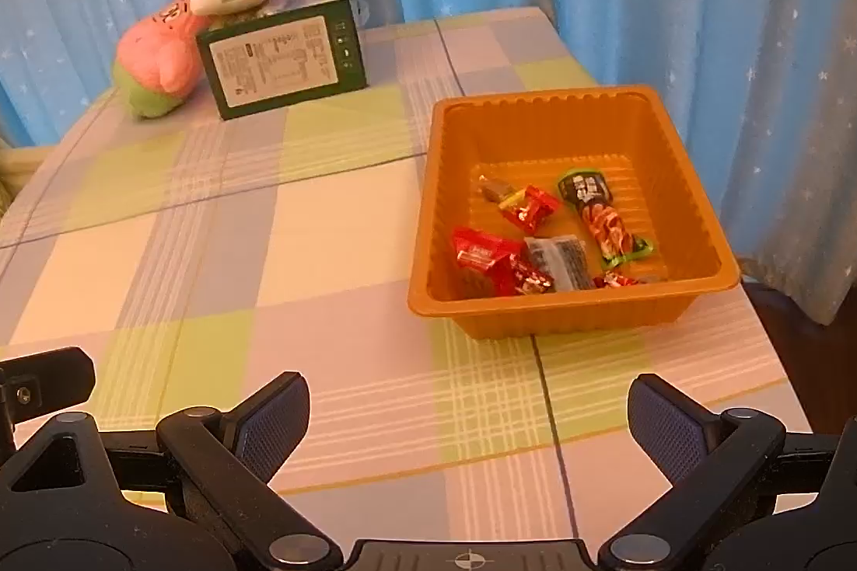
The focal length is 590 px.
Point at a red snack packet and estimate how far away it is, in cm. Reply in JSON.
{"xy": [494, 256], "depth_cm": 38.7}
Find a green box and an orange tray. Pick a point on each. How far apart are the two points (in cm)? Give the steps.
Green box: at (291, 50), depth ≈ 67.9 cm
Orange tray: at (533, 137), depth ≈ 56.0 cm
Difference across the image ≈ 31.5 cm
Depth difference = 67.9 - 56.0 = 11.9 cm
Straight-line distance = √(difference across the image² + depth difference²) = √(31.5² + 11.9²) = 33.7 cm
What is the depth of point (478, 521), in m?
0.317
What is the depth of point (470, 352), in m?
0.413
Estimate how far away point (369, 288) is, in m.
0.472
